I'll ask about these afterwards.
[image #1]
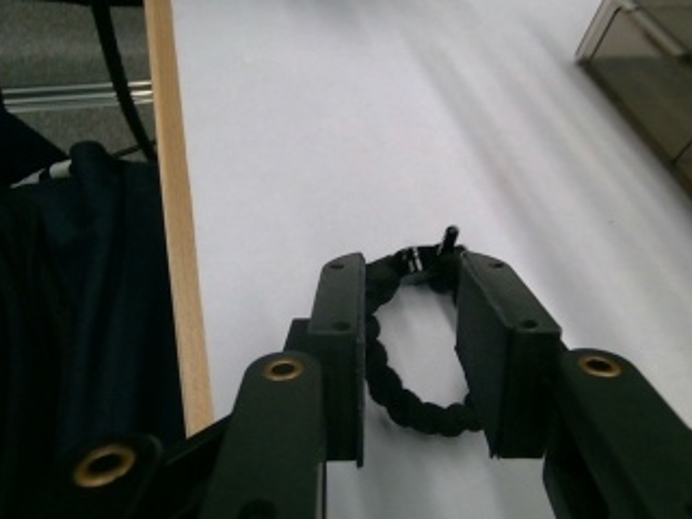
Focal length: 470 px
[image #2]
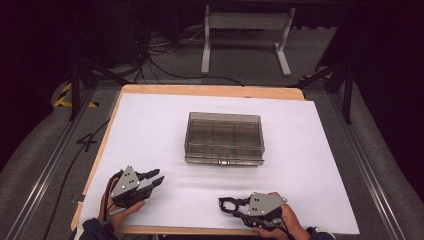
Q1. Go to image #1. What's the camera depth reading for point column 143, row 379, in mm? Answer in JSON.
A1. {"result_mm": 201}

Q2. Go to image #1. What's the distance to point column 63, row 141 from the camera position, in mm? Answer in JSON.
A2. {"result_mm": 1063}

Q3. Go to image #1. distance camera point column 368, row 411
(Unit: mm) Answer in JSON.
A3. {"result_mm": 126}

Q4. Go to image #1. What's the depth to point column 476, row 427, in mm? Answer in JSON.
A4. {"result_mm": 117}

